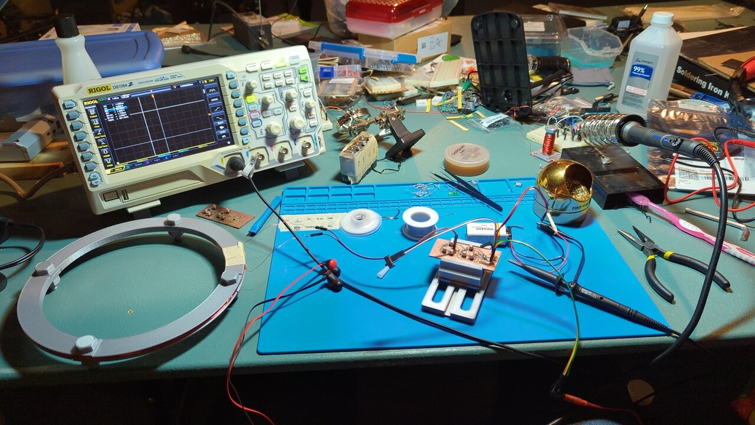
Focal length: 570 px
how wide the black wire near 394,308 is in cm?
0.3
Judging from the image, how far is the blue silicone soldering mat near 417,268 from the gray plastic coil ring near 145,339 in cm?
30.9
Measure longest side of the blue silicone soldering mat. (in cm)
42.6
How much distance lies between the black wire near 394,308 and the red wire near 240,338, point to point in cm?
16.8
